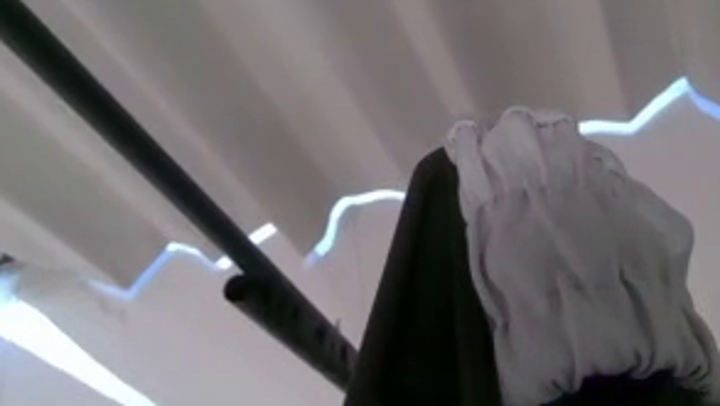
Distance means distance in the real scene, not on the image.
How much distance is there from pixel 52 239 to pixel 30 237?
0.181ft

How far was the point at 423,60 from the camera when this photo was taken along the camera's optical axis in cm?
127.9

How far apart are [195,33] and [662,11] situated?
2.412ft

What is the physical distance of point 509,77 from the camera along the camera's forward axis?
4.353 feet

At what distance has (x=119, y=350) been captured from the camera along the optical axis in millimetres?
1623

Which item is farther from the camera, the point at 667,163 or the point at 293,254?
the point at 293,254

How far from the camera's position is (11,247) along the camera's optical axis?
1665mm

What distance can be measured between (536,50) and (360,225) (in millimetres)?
487

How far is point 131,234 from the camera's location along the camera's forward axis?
1638 millimetres

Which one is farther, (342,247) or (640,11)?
(342,247)

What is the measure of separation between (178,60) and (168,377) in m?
0.642

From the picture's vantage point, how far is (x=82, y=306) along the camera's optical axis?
1.721m

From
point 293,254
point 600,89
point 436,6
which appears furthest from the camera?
point 293,254

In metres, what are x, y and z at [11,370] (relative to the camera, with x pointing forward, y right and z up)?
(1.704, -0.717, -0.346)

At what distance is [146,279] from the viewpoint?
66.48 inches

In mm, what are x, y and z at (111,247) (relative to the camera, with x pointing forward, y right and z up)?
(1631, -490, -88)

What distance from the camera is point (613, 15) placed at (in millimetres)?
1228

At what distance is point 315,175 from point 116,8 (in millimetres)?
501

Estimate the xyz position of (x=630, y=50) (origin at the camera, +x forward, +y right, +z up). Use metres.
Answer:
(1.296, 0.453, 0.254)

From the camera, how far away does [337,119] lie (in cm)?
137.8

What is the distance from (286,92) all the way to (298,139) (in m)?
0.117

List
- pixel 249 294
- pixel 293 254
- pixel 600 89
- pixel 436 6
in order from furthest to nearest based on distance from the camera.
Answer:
pixel 293 254 > pixel 600 89 > pixel 436 6 > pixel 249 294
